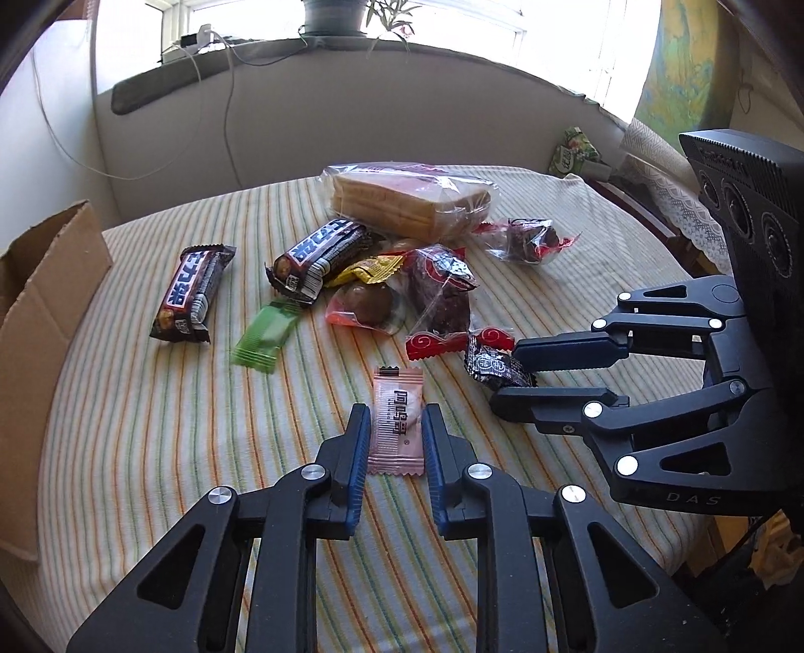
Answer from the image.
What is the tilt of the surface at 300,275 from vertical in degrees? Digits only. 54
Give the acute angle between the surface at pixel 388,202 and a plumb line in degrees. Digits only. 9
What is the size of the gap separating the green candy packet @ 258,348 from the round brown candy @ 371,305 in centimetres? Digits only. 2.4
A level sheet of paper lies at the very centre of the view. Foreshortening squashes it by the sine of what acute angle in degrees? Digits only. 47
